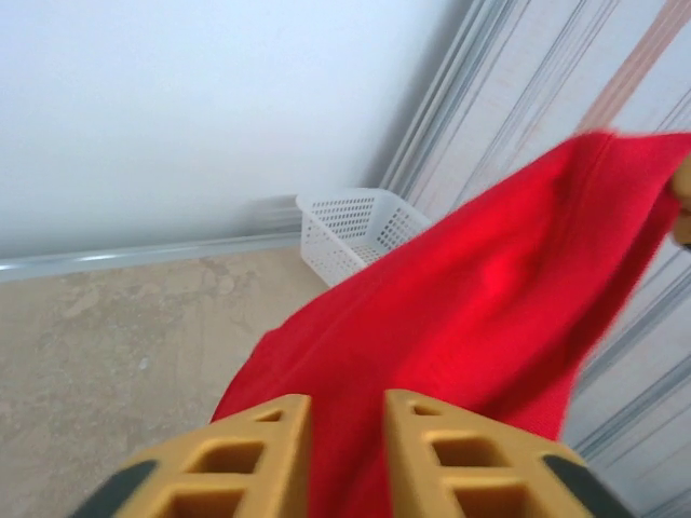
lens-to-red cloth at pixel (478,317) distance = 11.7 cm
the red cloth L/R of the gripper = right
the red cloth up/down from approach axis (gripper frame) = 0.5 cm up
